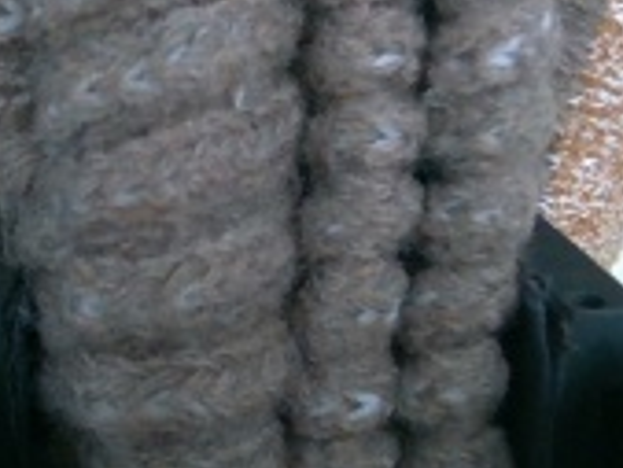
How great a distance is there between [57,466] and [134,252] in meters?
0.02

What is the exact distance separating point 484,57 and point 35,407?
0.05 metres

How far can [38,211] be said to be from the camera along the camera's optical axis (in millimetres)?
71

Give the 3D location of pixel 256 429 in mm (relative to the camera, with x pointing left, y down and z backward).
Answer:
(5, 18, -74)

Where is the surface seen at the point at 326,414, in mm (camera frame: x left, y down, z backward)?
(-1, 17, -77)

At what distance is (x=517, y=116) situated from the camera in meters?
0.08

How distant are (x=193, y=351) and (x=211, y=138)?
0.02m

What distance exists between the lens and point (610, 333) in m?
0.08

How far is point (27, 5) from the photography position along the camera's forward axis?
0.07m

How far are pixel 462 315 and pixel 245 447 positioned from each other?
24 mm

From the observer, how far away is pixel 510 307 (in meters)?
0.08

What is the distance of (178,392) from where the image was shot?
0.229 feet

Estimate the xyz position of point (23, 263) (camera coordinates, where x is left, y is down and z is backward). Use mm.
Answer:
(28, 3, -74)

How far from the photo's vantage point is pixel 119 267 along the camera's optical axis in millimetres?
68

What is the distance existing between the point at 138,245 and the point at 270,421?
0.070ft

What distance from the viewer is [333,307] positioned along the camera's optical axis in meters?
0.08

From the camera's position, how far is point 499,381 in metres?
0.08
